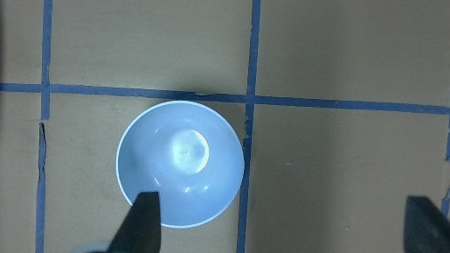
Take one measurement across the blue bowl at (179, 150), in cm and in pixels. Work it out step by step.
True size ~ 13.6 cm
Opposite edges: (127, 128), (234, 197)
Size in the image = sqrt((234 - 127)**2 + (197 - 128)**2) = 127 px
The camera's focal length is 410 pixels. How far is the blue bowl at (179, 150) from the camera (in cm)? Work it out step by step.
Distance from the camera = focal length * true size / size in the image = 410 * 13.6 / 127 = 43.9 cm
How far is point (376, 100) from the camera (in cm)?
47.7
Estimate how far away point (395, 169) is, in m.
0.48
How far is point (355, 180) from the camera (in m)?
0.48
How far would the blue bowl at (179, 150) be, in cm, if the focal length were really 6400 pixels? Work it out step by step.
Distance from the camera = focal length * true size / size in the image = 6400 * 13.6 / 127 = 685.4 cm
